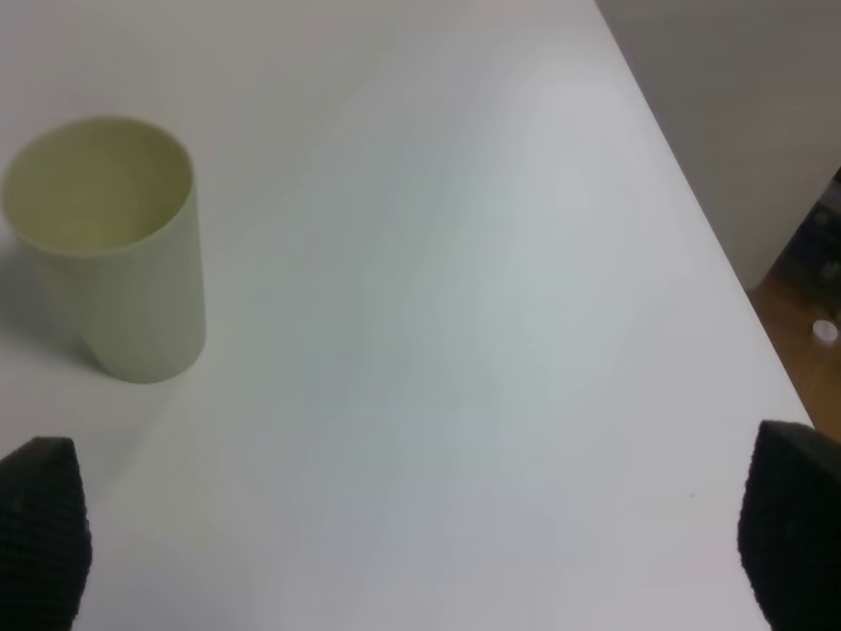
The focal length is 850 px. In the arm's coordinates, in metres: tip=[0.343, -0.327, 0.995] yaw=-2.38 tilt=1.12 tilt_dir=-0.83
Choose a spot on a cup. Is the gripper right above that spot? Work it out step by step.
Cup: pixel (96, 198)
Going straight down, the gripper lands: below the picture
Gap right in the picture ~ -0.112 m
Gap up in the picture ~ 0.210 m
Picture right, in the arm's axes = (cos(yaw), sin(yaw)) = (cos(-2.38), sin(-2.38)) = (-0.724, -0.690)
Picture up, in the arm's axes = (-sin(yaw), cos(yaw)) = (0.690, -0.724)
Move = gap right * picture right + gap up * picture up = -0.112 * (-0.724, -0.690) + 0.210 * (0.690, -0.724) = (0.226, -0.075) m
Target = tip + move = (0.343, -0.327) + (0.226, -0.075) = (0.569, -0.402) m
Length of the move = sqrt(0.226**2 + (-0.075)**2) = 0.238 m
Lined up (within 0.02 m)? 0.238 >= 0.02, so no
